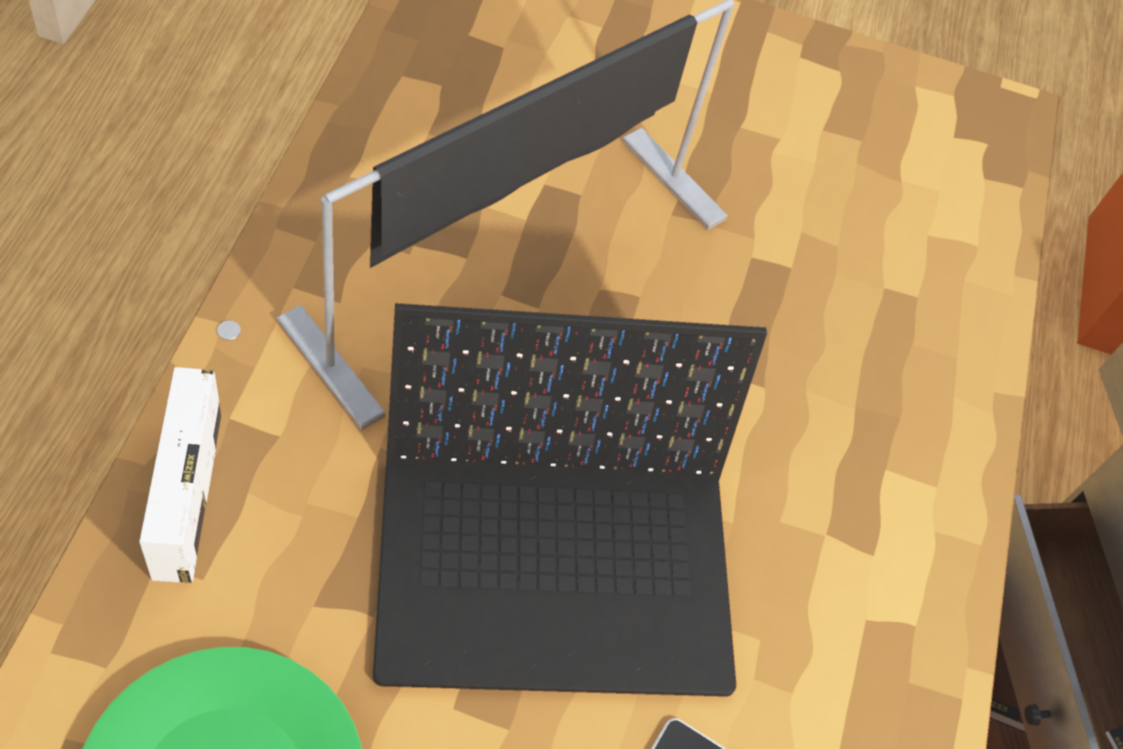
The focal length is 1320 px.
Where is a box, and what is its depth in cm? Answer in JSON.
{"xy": [182, 476], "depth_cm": 120.3}
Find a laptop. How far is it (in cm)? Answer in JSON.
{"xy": [558, 502], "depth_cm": 132.8}
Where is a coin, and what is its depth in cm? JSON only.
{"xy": [228, 330], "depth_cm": 139.2}
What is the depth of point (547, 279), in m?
1.486
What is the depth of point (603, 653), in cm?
125.1
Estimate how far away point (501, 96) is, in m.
1.621
